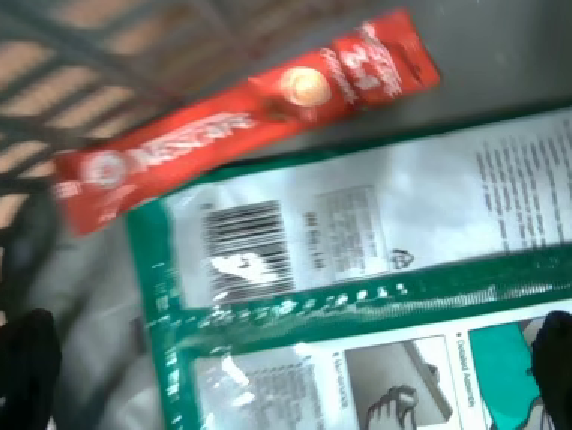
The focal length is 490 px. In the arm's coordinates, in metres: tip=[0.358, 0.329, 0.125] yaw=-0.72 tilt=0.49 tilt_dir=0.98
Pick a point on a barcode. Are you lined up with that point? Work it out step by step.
Barcode: pixel (251, 269)
Spot straight below the gripper: (313, 258)
Gap right in the image ≈ -0.024 m
Gap up in the image ≈ -0.005 m
Image right, in the arm's axes = (cos(yaw), sin(yaw)) = (cos(-0.72), sin(-0.72)) = (0.752, -0.659)
Image up, in the arm's axes = (-sin(yaw), cos(yaw)) = (0.659, 0.752)
Move = gap right × image right + gap up × image up = -0.024 × (0.752, -0.659) + (-0.005) × (0.659, 0.752) = (-0.021, 0.012) m
New position = tip + move = (0.358, 0.329) + (-0.021, 0.012) = (0.337, 0.341) m
Length of the move = √((-0.021)² + 0.012²) = 0.024 m
Lined up (within 0.02 m)? 0.024 ≥ 0.02, so no
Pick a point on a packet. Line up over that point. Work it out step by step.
Packet: pixel (353, 75)
Spot straight below the gripper: (313, 258)
Gap right in the image ≈ 0.015 m
Gap up in the image ≈ 0.073 m
Image right, in the arm's axes = (cos(yaw), sin(yaw)) = (cos(-0.72), sin(-0.72)) = (0.752, -0.659)
Image up, in the arm's axes = (-sin(yaw), cos(yaw)) = (0.659, 0.752)
Move = gap right × image right + gap up × image up = 0.015 × (0.752, -0.659) + 0.073 × (0.659, 0.752) = (0.059, 0.045) m
New position = tip + move = (0.358, 0.329) + (0.059, 0.045) = (0.417, 0.374) m
Length of the move = √(0.059² + 0.045²) = 0.074 m
Lined up already (within 0.02 m)? 0.074 ≥ 0.02, so no
